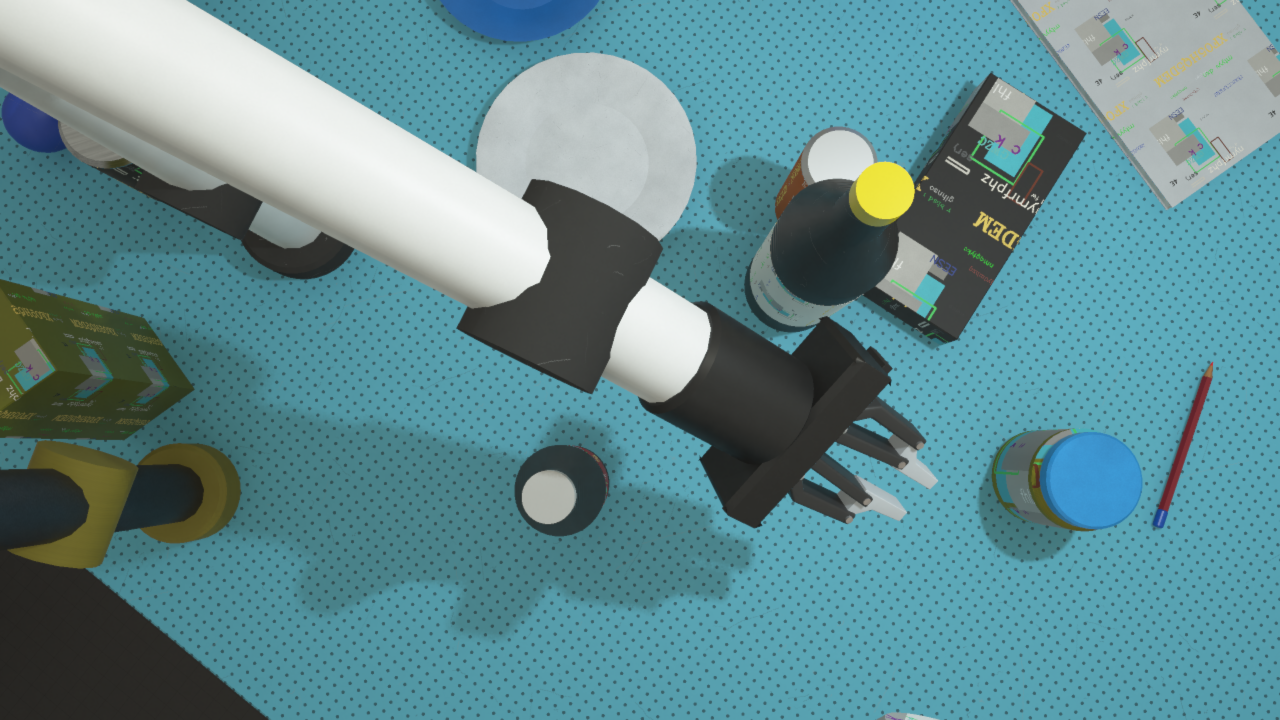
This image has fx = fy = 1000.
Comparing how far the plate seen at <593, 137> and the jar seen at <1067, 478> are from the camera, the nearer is the jar.
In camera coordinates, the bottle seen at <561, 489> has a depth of 56.6cm.
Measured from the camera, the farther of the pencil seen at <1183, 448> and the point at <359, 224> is the pencil seen at <1183, 448>.
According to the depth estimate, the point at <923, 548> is 79.4cm from the camera.
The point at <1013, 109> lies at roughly 78.3cm from the camera.
